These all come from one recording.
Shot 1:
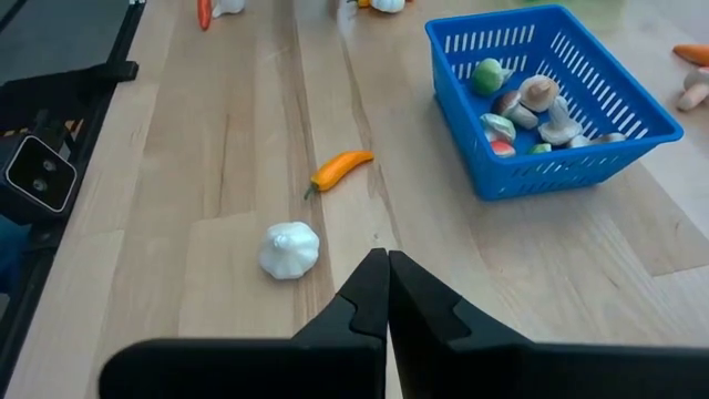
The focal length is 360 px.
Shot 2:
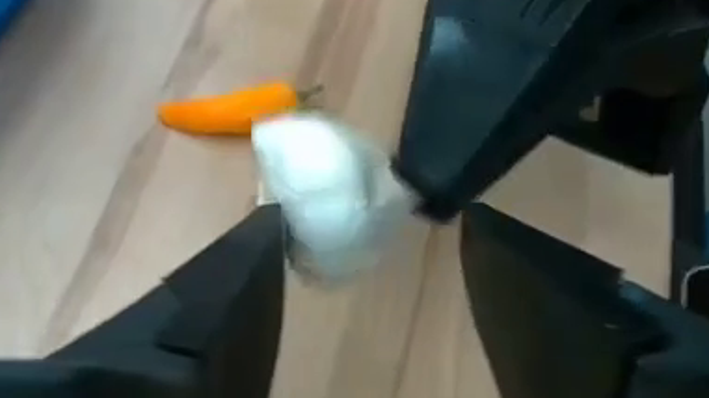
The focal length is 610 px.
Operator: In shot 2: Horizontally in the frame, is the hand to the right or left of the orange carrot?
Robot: right
